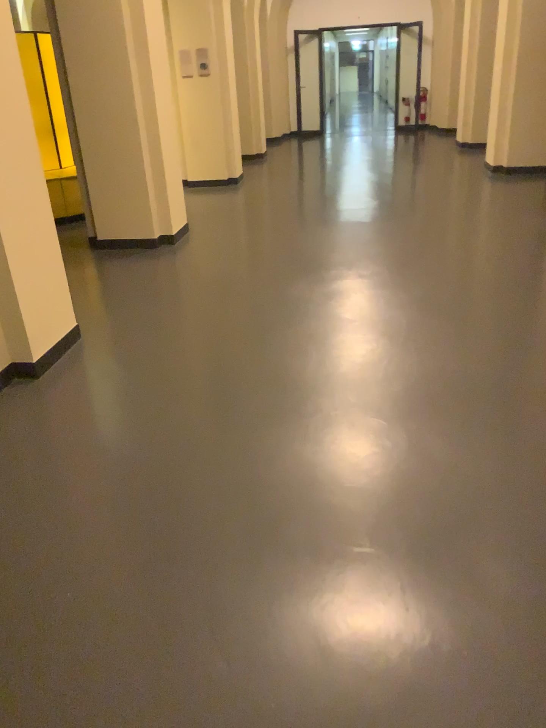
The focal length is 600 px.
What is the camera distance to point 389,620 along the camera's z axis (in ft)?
5.37

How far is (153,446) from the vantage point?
2.50 m

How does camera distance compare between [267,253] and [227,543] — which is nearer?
[227,543]

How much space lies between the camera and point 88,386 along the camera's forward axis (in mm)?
3057

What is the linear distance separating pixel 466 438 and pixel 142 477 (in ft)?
4.24

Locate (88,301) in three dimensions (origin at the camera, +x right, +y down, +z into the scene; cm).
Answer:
(-128, -38, 419)

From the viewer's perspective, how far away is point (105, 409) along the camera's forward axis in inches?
111

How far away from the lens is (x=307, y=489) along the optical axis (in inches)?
85.9

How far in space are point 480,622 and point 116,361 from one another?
2.32 metres

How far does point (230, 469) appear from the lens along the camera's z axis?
7.61 feet

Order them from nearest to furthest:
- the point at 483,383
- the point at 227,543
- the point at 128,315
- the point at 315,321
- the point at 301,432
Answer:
1. the point at 227,543
2. the point at 301,432
3. the point at 483,383
4. the point at 315,321
5. the point at 128,315

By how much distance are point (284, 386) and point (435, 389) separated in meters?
0.71

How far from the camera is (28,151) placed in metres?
2.99

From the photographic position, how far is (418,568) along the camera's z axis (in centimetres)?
180

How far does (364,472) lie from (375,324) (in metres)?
1.46

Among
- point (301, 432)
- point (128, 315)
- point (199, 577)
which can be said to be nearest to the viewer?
point (199, 577)

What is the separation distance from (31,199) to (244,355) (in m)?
1.34

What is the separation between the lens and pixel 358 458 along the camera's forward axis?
2.34 meters

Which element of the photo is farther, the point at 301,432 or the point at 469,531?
the point at 301,432

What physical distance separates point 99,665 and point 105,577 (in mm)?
313

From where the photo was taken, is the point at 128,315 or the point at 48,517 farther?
the point at 128,315

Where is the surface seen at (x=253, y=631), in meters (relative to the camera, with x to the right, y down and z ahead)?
(-0.05, 0.75, 1.63)

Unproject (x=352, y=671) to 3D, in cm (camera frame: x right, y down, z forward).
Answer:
(20, 79, 150)
